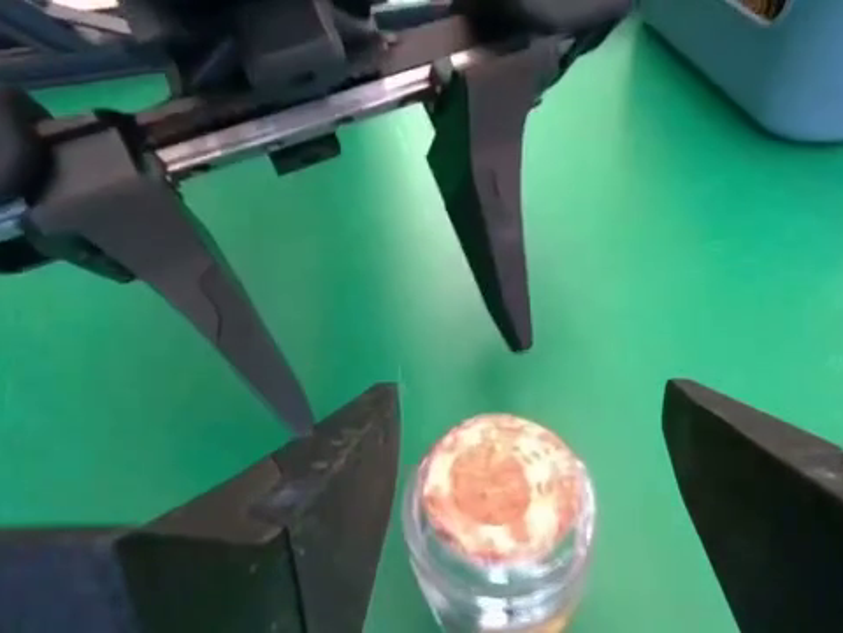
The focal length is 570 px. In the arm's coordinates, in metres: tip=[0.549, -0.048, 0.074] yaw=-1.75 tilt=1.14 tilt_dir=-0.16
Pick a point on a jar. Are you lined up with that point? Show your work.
Jar: at (499, 510)
Going straight down, the gripper lands at: (527, 428)
Gap right in the image ~ -0.006 m
Gap up in the image ~ -0.016 m
Image right, in the arm's axes = (cos(yaw), sin(yaw)) = (cos(-1.75), sin(-1.75)) = (-0.178, -0.984)
Image up, in the arm's axes = (-sin(yaw), cos(yaw)) = (0.984, -0.178)
Move = gap right * image right + gap up * image up = -0.006 * (-0.178, -0.984) + (-0.016) * (0.984, -0.178) = (-0.015, 0.009) m
New position = tip + move = (0.549, -0.048) + (-0.015, 0.009) = (0.534, -0.039) m
Length of the move = sqrt((-0.015)**2 + 0.009**2) = 0.017 m
Lined up (within 0.02 m)? 0.017 < 0.02, so yes
